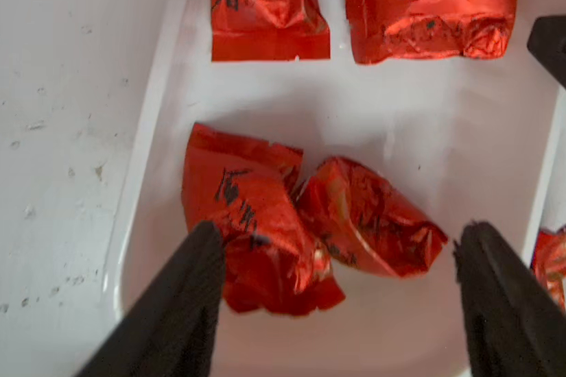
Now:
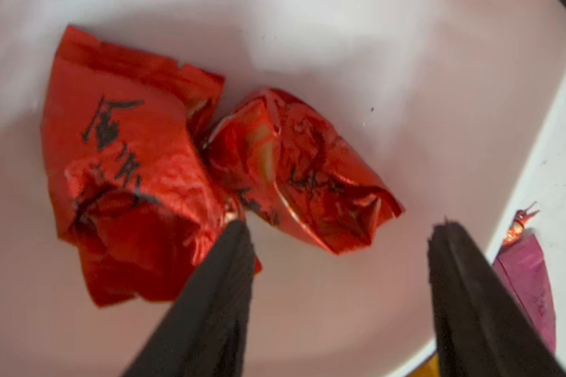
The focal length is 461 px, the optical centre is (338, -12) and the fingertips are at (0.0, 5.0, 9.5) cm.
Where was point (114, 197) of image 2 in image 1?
[238, 242]
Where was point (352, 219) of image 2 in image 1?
[411, 252]
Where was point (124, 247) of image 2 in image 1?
[247, 278]
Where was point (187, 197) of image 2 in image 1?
[288, 235]
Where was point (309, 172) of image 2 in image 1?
[373, 218]
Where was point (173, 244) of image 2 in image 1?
[278, 275]
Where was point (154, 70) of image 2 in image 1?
[253, 150]
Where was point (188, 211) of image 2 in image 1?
[289, 246]
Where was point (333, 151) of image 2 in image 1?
[390, 199]
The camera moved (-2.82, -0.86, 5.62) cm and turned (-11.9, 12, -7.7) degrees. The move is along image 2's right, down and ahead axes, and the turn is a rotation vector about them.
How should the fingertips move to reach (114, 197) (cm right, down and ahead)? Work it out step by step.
Match in image 1: (238, 242)
Lens distortion: small, but non-square pixels can throw off triangulation
Depth ~ 13.3 cm
Right of the camera ~ -6.5 cm
Down from the camera ~ 5.7 cm
From the fingertips = (right, down, depth) - fingertips = (-6.5, 5.7, 13.3) - (0.0, 5.0, 9.5) = (-6.5, 0.7, 3.8) cm
Would the fingertips close on that exact spot? no
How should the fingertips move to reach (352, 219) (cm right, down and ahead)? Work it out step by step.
Match in image 1: (411, 252)
Lens distortion: small
With the camera's turn undone = (411, 252) rotated by (11.9, -12, 7.7) degrees = (285, 137)
Shift in y = 137 - 219 = -82 px
Pixels from centre = 137 - (-12) = 149 px
Depth = (focal length * move down - pixels from centre * move ahead) / shift = (461 * (-0.86) - 149 * 5.62) / (-82) = (-396.46 - 837.38) / (-82) = -1233.84 / (-82) = 15.0 cm
Right of the camera ~ 0.4 cm
Down from the camera ~ 7.0 cm
From the fingertips = (right, down, depth) - fingertips = (0.4, 7.0, 15.0) - (0.0, 5.0, 9.5) = (0.4, 2.0, 5.5) cm
Would the fingertips close on that exact spot? no
